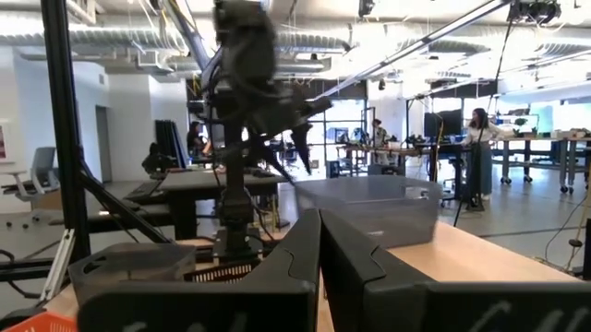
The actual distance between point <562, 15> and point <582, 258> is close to 350 cm.
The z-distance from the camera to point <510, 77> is 523 cm.
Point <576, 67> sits 492 cm from the camera.
